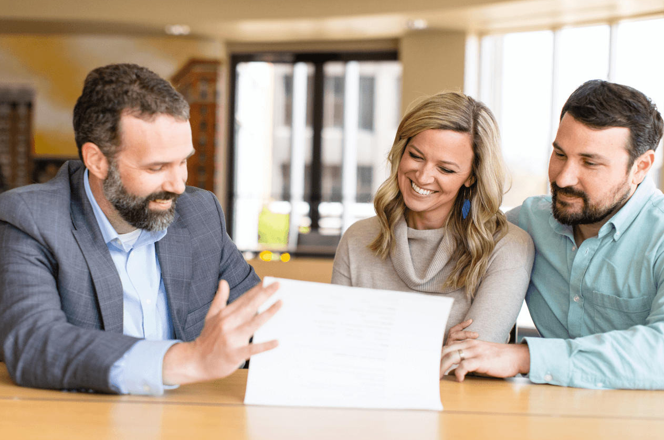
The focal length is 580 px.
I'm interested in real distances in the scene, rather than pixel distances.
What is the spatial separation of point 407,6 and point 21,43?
14.9 ft

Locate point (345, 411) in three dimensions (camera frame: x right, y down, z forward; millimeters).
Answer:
(24, 342, 1033)

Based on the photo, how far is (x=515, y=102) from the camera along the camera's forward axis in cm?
648

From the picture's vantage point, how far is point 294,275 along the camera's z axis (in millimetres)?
2918

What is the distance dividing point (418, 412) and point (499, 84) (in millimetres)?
6088

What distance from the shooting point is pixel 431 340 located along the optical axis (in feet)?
3.63

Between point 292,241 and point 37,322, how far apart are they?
5.86 m

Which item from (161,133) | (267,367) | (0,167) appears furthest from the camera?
(0,167)

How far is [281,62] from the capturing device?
7.08 metres

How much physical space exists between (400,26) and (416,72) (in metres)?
0.54

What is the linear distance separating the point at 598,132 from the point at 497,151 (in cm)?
31

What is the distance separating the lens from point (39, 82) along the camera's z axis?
22.3ft

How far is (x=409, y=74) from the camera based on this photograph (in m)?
6.48

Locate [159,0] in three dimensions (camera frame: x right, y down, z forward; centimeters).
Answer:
(-185, -236, 620)

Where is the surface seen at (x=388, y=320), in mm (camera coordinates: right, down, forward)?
(107, 188, 1091)

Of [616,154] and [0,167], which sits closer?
[616,154]

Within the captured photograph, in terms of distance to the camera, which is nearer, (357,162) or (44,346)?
(44,346)

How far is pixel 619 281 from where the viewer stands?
153 centimetres

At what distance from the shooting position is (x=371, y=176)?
6.92 meters

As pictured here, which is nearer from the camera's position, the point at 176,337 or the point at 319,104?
the point at 176,337

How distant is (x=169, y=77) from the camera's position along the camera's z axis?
267 inches

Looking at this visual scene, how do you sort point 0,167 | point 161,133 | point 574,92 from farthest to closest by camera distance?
1. point 0,167
2. point 574,92
3. point 161,133

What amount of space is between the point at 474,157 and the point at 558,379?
71cm
